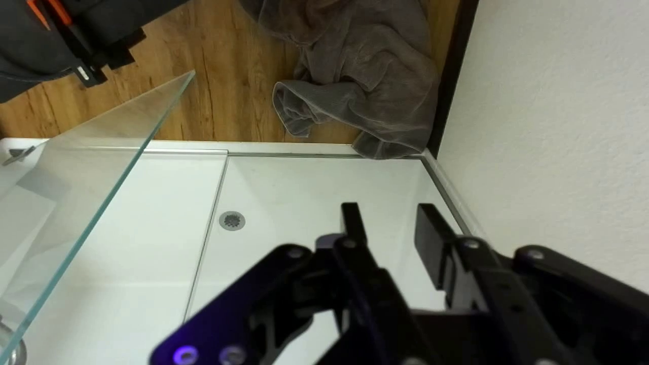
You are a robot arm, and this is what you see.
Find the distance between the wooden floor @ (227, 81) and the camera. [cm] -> That's 126.5 cm.
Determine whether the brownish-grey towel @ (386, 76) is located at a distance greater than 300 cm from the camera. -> no
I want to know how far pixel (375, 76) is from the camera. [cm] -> Roughly 126.8 cm from the viewpoint.
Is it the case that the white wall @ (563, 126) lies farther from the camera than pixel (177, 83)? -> no
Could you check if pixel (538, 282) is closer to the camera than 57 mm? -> no
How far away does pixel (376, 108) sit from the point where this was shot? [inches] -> Its depth is about 52.9 in.
